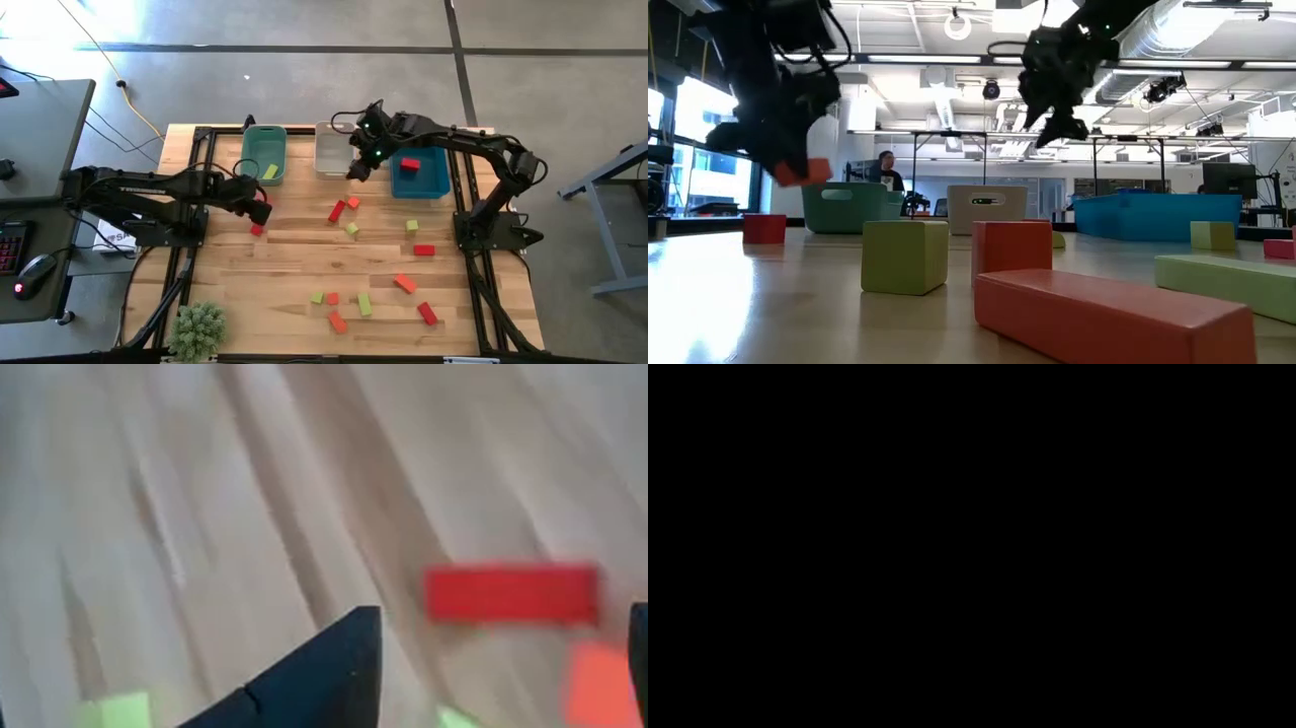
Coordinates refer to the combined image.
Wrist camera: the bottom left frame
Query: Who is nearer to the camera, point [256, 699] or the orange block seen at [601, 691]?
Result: Point [256, 699].
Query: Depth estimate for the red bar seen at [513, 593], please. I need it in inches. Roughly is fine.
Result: Approx. 10 inches.
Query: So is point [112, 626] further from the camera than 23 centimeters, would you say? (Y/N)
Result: Y.
